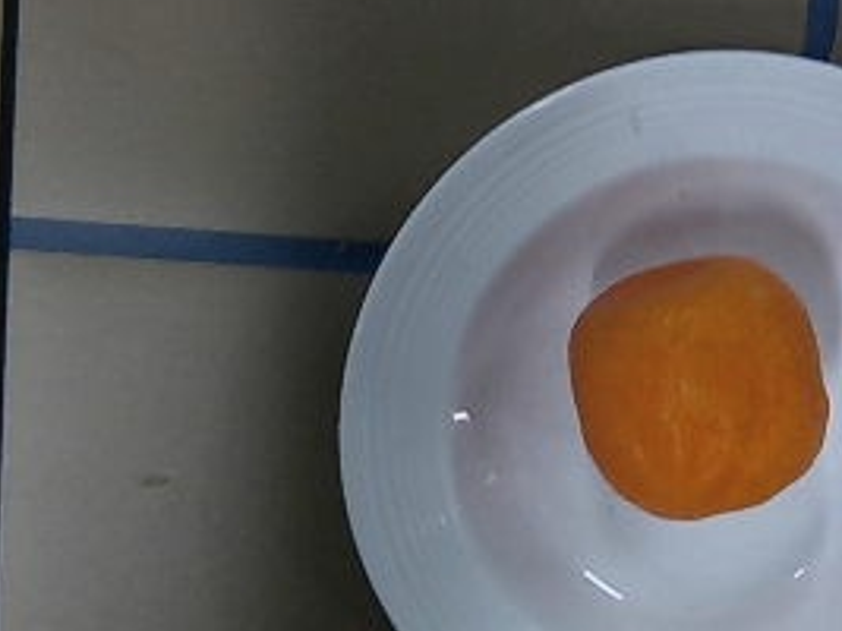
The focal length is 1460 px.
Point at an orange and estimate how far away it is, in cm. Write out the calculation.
Pixel: (698, 389)
Edges: (674, 262), (724, 513)
Span in the image = sqrt((724 - 674)**2 + (513 - 262)**2) = 256 px
Real span ~ 7.2 cm
Distance = focal length * real span / span in the image = 1460 * 7.2 / 256 = 41.1 cm
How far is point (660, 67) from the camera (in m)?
0.408
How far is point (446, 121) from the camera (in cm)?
43.8
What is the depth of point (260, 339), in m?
0.442
